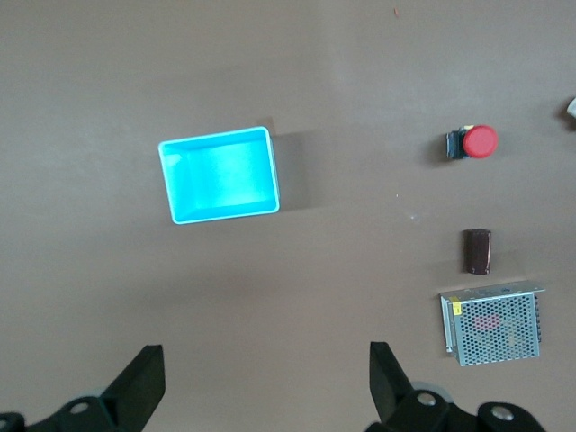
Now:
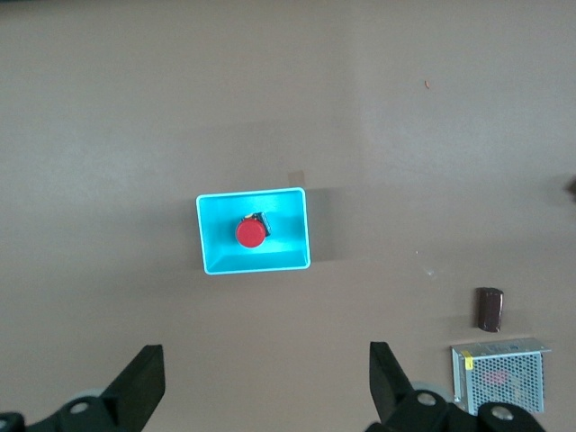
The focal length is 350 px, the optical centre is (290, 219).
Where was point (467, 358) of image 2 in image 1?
[455, 303]
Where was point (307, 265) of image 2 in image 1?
[276, 209]
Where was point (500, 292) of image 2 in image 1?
[488, 233]
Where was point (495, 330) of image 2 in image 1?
[484, 272]
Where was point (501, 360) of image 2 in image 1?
[491, 303]
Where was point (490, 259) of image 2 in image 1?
[477, 198]
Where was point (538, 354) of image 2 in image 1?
[531, 294]
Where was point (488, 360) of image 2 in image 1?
[477, 304]
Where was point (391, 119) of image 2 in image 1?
[360, 53]
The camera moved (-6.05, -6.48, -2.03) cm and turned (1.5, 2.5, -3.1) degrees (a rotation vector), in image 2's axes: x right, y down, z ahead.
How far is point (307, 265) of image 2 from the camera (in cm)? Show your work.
Same point in image 1: (276, 209)
Lens distortion: small
With the camera's turn undone = (276, 209) rotated by (-1.5, -2.5, 3.1) degrees = (261, 217)
Disparity in y = 217 - 265 = -48 px
Pixels from centre = 217 - 219 = -2 px
Depth = (focal length · move down - pixels from centre · move ahead) / disparity = (350 · (-6.48) - (-2) · (-2.03)) / (-48) = (-2268 - 4.06) / (-48) = -2272.06 / (-48) = 47.3 cm
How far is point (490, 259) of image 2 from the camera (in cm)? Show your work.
Same point in image 1: (477, 198)
Lens distortion: small
With the camera's turn undone = (477, 198) rotated by (-1.5, -2.5, 3.1) degrees = (458, 217)
Disparity in y = 217 - 259 = -42 px
Pixels from centre = 217 - 219 = -2 px
Depth = (focal length · move down - pixels from centre · move ahead) / disparity = (350 · (-6.48) - (-2) · (-2.03)) / (-42) = (-2268 - 4.06) / (-42) = -2272.06 / (-42) = 54.1 cm
